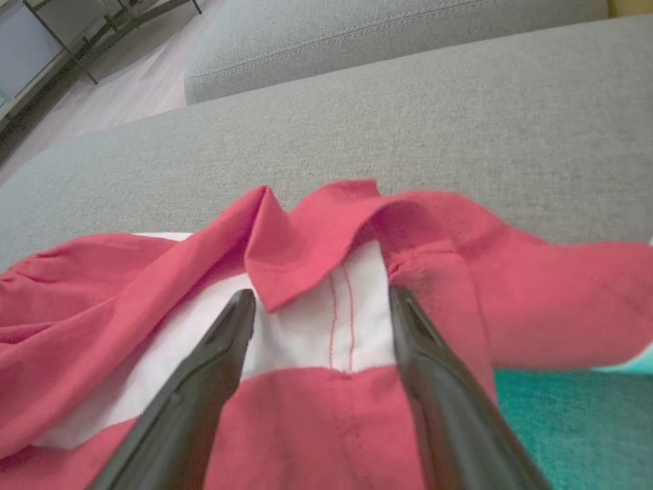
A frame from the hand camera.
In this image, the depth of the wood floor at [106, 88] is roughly 70.4 inches.
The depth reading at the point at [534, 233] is 5.2 inches.
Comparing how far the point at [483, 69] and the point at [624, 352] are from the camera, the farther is the point at [483, 69].
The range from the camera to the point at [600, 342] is 3.5 inches.
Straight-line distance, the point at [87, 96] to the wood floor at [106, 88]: 5.8 inches.
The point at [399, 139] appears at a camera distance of 7.5 inches.
